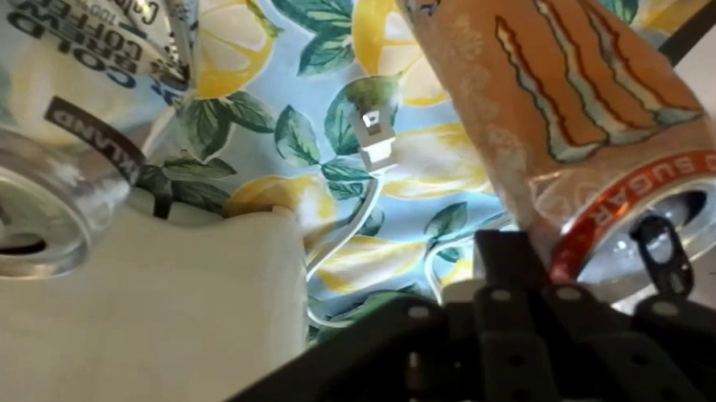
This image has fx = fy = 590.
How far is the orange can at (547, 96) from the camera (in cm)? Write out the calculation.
Physical size ≈ 5.5 cm
Edge pixels: (473, 143), (640, 39)
Size in pixels = √((640 − 473)² + (143 − 39)²) = 197 px
Depth = focal length × physical size ÷ size in pixels = 590 × 5.5 ÷ 197 = 16.5 cm
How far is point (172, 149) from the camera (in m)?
0.33
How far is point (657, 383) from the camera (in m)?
0.09
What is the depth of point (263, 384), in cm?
9.8
